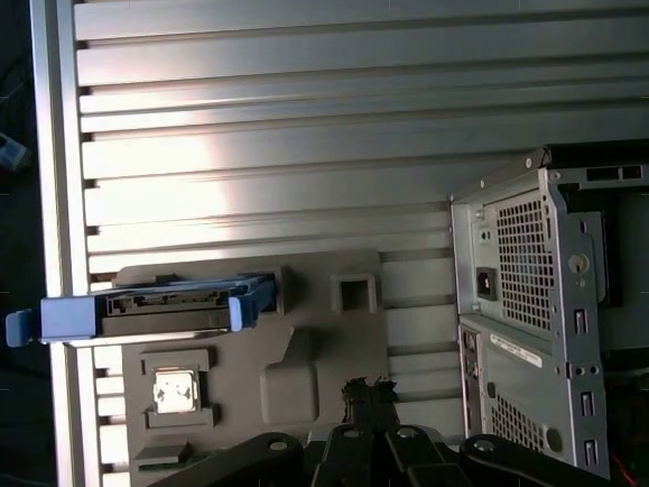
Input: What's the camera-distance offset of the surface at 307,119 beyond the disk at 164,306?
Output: Depth difference is 15.6 centimetres.
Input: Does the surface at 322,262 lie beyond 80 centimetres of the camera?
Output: No.
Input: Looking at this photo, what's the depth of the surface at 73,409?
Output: Approximately 37.4 centimetres.
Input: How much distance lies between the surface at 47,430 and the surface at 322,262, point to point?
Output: Just about 117.5 centimetres.
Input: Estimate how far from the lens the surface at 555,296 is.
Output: 20.5 centimetres or so.
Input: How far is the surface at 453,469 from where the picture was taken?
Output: About 9.2 centimetres.
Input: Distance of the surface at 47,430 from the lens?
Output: That's 116.7 centimetres.
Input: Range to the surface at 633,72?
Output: It's 37.1 centimetres away.
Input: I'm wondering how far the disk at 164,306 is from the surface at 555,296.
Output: approx 18.8 centimetres
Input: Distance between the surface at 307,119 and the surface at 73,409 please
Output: Roughly 31.2 centimetres in a straight line.
